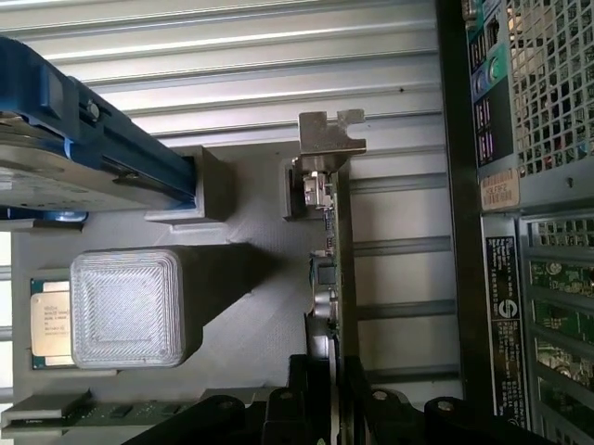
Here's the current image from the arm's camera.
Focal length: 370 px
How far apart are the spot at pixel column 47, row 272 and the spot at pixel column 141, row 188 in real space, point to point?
Roughly 5.0 inches
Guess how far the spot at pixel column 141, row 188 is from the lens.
Roughly 6.1 inches
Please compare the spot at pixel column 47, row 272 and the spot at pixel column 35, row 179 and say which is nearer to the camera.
The spot at pixel column 35, row 179
